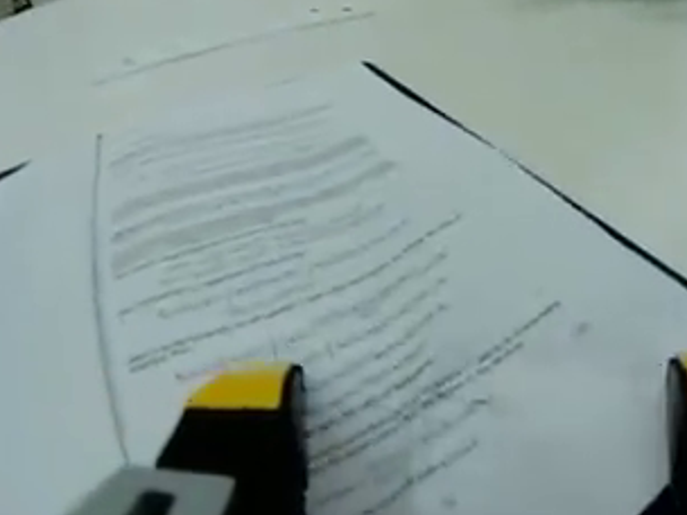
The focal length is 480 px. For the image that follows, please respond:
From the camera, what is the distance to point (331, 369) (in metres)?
0.139

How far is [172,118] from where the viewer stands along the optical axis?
26.7 centimetres

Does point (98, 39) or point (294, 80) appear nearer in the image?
point (294, 80)

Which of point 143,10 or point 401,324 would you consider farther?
point 143,10

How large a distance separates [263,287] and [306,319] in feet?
0.071

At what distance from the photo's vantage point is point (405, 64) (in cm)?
32.2

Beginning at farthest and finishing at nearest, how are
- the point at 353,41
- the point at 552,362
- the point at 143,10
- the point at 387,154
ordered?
the point at 143,10 → the point at 353,41 → the point at 387,154 → the point at 552,362

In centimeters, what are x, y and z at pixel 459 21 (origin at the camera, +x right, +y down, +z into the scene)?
(10.2, -22.0, 39.5)

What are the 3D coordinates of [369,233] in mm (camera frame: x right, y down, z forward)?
(10, -9, 180)

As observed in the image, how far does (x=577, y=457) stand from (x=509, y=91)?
0.243 metres

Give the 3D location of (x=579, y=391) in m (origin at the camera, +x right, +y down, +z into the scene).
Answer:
(0.063, 0.041, 0.119)

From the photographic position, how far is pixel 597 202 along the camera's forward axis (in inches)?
7.52

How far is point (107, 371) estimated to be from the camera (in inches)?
5.73

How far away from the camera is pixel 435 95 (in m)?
0.281

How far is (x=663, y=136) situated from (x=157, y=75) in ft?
1.230

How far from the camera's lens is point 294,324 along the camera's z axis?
0.153m

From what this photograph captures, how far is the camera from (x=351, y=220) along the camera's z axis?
0.613ft

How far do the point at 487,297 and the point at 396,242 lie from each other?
0.133 ft

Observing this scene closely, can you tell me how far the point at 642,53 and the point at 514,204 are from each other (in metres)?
0.278

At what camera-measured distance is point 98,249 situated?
7.45 inches

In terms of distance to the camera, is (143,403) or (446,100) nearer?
(143,403)

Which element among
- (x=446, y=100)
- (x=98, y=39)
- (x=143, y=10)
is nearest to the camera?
(x=446, y=100)

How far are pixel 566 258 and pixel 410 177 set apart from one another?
3.03 inches
